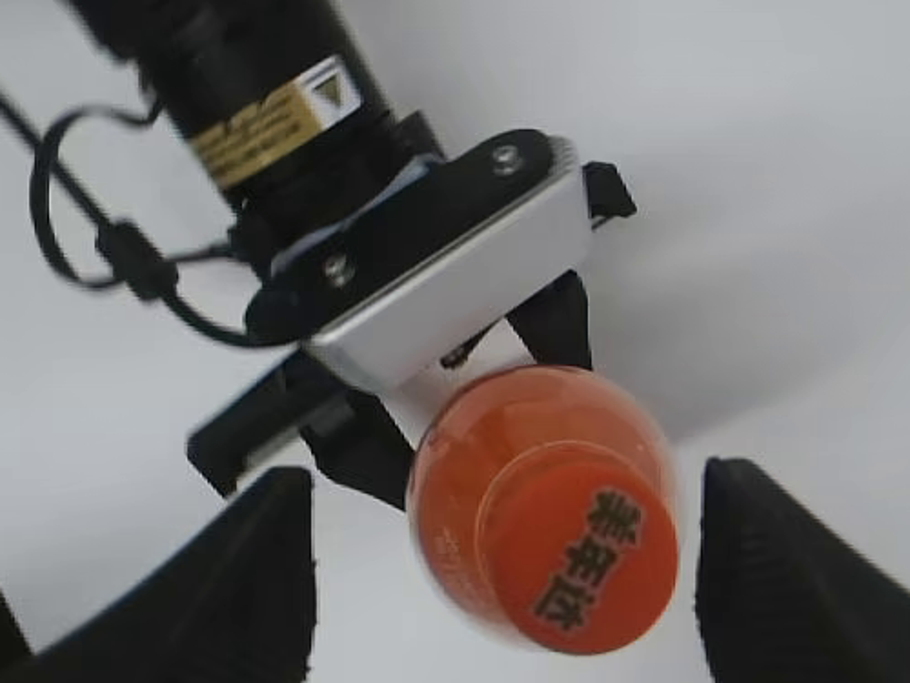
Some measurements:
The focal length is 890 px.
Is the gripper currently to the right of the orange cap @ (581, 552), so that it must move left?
No.
